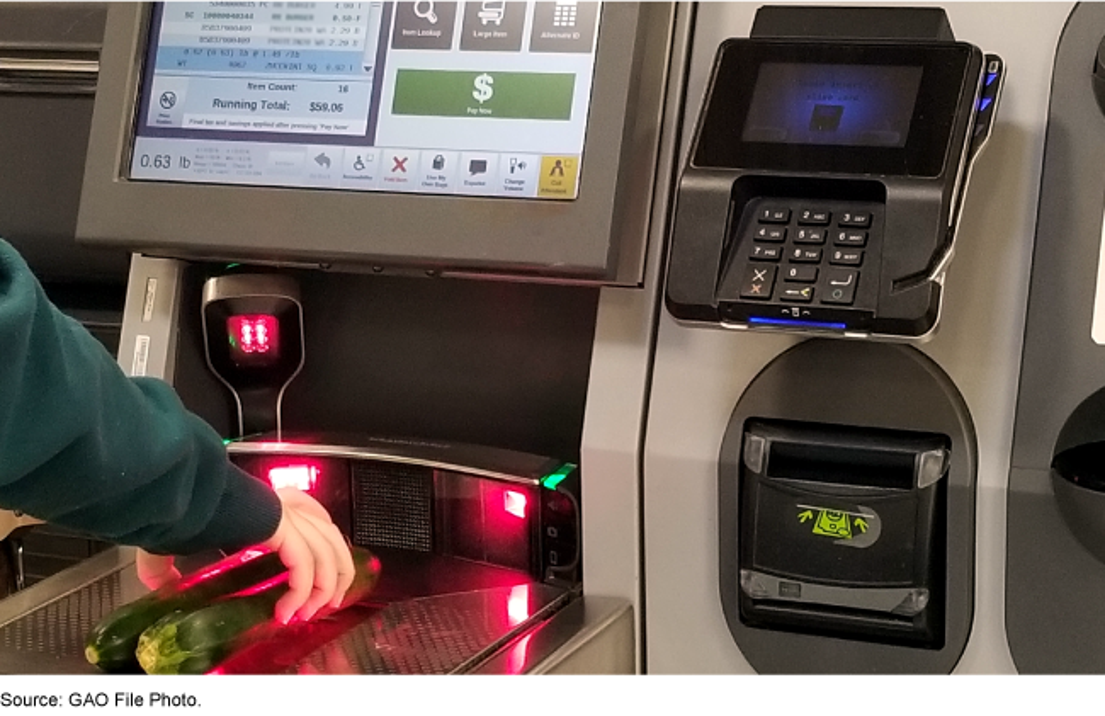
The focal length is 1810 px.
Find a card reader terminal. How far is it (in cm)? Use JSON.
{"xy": [828, 184], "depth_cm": 105.3}
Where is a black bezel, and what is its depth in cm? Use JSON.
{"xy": [832, 155], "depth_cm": 106.0}
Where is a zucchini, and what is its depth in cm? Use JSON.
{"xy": [230, 623], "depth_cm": 107.1}
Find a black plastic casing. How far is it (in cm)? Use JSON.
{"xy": [896, 194], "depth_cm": 103.0}
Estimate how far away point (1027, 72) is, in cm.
110.2
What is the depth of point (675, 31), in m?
1.18
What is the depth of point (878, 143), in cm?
105.9
